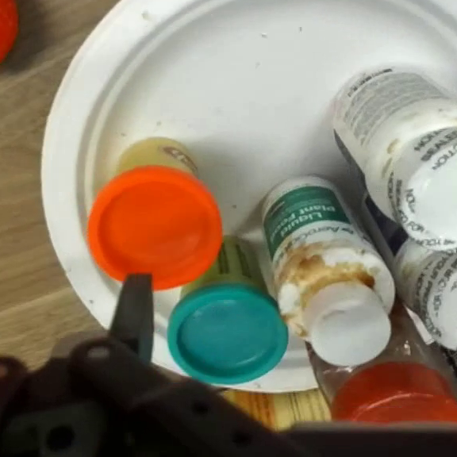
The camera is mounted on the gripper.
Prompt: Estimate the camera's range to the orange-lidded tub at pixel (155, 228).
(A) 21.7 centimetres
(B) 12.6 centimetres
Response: (A) 21.7 centimetres

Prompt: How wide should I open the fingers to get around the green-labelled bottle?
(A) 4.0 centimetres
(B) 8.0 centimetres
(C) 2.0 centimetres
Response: (A) 4.0 centimetres

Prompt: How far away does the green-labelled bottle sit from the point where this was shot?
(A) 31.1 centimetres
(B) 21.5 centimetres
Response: (B) 21.5 centimetres

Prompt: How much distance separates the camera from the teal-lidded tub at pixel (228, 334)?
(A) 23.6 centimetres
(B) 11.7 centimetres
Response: (A) 23.6 centimetres

